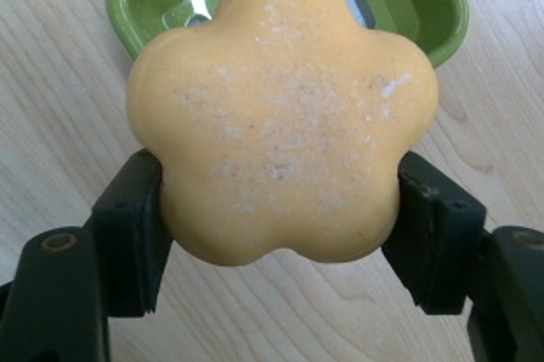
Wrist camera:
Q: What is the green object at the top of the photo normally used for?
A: Holding things
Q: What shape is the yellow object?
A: Like a flower with rounded petals
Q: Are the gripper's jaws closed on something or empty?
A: The jaws are closed around a yellow object.
